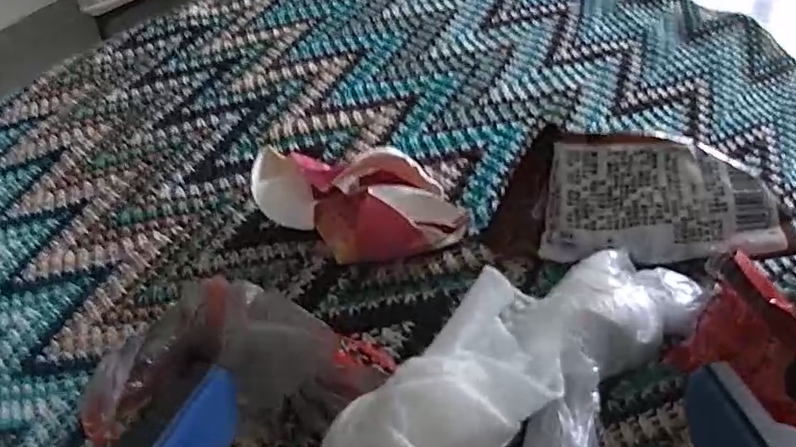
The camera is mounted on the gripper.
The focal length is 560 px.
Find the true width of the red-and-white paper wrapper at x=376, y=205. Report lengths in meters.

Something like 0.03 meters.

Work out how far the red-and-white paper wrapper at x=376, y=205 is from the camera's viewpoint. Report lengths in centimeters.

I'd estimate 16 centimeters.

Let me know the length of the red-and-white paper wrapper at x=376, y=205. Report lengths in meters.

I make the red-and-white paper wrapper at x=376, y=205 about 0.07 meters.

